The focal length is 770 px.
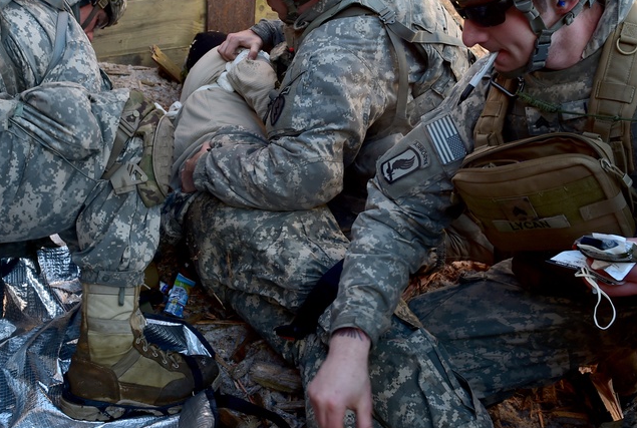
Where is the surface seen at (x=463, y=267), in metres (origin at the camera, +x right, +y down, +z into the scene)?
(0.73, 0.27, 3.96)

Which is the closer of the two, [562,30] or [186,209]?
[562,30]

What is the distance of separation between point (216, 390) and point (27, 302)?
979mm

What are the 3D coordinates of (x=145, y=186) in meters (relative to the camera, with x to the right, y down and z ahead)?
(-0.63, -0.10, 2.80)

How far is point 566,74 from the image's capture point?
2390 millimetres

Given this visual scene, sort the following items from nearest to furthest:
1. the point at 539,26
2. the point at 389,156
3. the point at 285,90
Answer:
the point at 539,26 → the point at 389,156 → the point at 285,90

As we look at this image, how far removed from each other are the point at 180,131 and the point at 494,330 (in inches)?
69.5

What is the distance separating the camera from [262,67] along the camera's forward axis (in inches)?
145

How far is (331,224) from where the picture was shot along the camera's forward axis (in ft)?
10.6

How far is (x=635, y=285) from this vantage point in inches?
84.2

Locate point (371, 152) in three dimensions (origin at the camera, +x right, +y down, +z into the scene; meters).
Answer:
(0.24, -0.28, 3.60)

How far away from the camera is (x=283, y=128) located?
10.4 feet

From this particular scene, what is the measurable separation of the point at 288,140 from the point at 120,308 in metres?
0.93

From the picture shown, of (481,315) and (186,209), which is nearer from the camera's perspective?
(481,315)

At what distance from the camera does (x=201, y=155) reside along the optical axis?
3362mm

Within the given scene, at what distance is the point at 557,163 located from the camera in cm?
219

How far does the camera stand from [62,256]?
3.53 metres

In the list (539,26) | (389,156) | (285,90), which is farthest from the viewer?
(285,90)

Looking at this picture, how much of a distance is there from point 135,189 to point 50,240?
2.61 feet

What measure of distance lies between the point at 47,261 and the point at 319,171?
1.37 m

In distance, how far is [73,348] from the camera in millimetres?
3012

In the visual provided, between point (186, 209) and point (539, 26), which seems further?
point (186, 209)

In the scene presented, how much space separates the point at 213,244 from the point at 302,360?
2.19 feet
